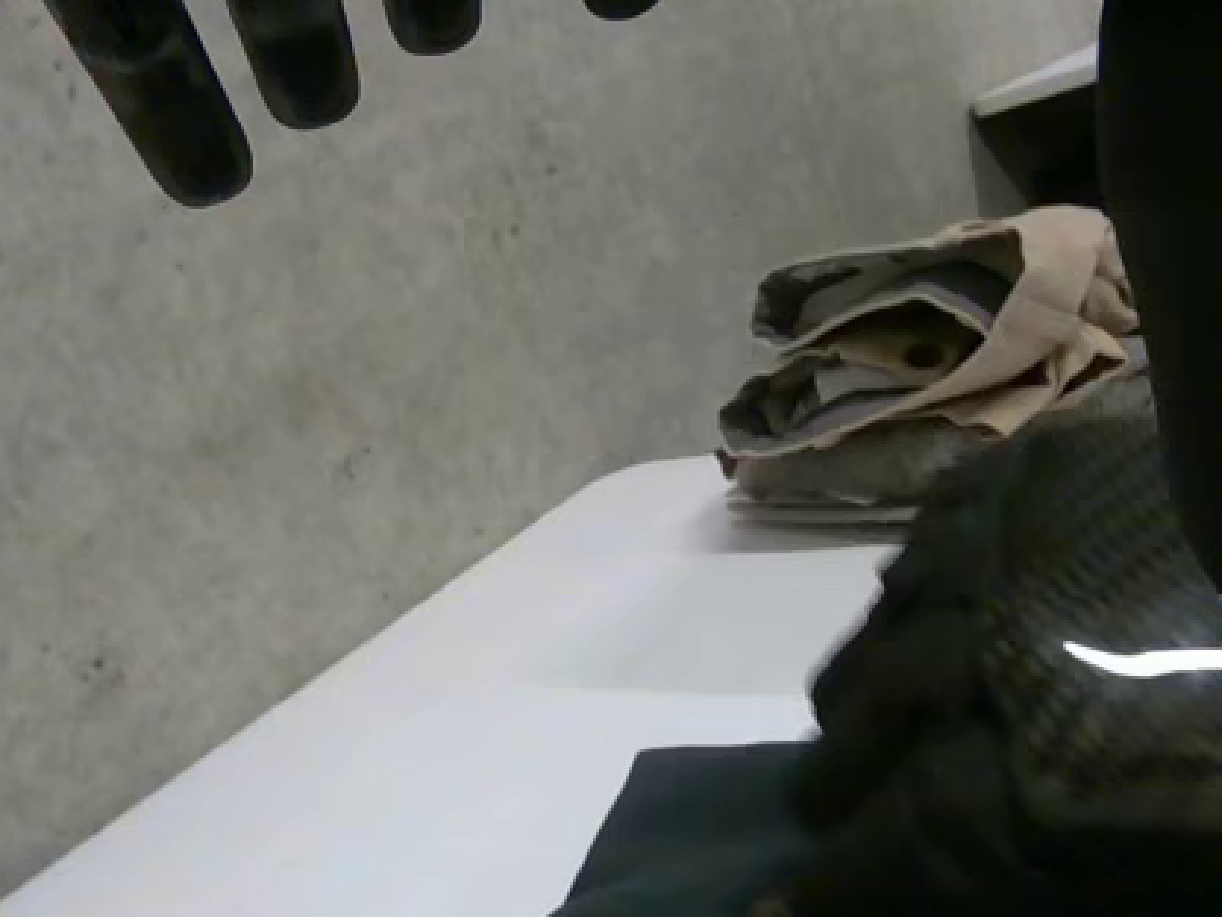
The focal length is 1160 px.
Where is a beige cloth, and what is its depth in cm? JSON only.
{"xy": [976, 327], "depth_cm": 52.9}
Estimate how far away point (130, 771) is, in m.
0.628
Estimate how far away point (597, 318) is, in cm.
97.6
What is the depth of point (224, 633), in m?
0.680
